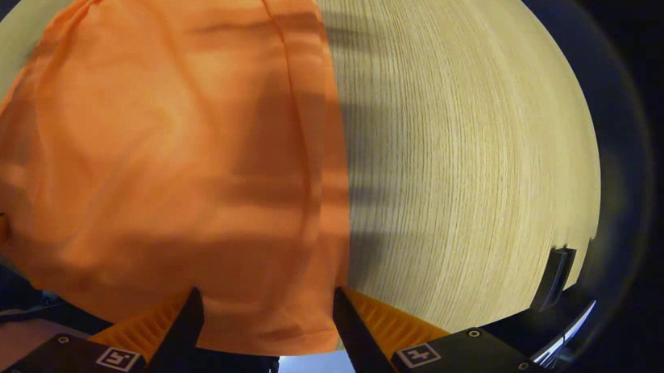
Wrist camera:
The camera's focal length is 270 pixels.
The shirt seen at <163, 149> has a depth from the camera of 5.1 in.
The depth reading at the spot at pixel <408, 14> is 6.9 in.
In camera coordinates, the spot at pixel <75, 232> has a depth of 4.3 in.
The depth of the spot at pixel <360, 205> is 6.5 in.
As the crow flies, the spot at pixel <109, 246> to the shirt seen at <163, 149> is 3.3 in.
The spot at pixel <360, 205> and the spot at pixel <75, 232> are 7.9 in apart.
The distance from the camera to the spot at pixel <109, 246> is 4.6 in.
